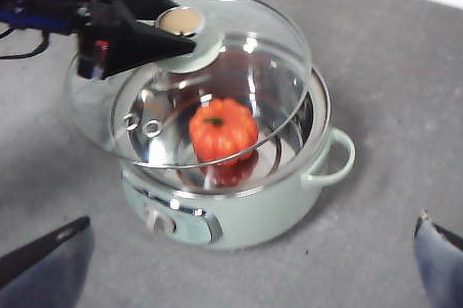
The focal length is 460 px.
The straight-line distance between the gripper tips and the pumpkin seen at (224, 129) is 38.3cm.
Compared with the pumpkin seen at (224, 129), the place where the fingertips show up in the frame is lower.
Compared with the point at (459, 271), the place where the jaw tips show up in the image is higher.
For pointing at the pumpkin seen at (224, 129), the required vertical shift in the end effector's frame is down.
